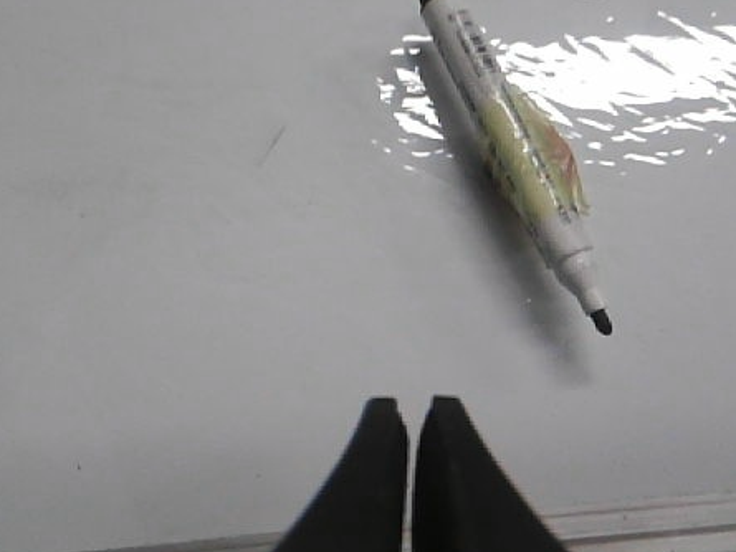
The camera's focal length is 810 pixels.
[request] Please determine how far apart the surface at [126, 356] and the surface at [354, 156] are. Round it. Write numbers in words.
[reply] ten centimetres
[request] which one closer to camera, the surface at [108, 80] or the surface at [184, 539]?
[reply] the surface at [184, 539]
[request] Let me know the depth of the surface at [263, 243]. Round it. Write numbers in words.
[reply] twenty-seven centimetres
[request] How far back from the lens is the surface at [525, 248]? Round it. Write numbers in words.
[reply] twenty-seven centimetres
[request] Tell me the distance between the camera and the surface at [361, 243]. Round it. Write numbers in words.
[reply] twenty-seven centimetres
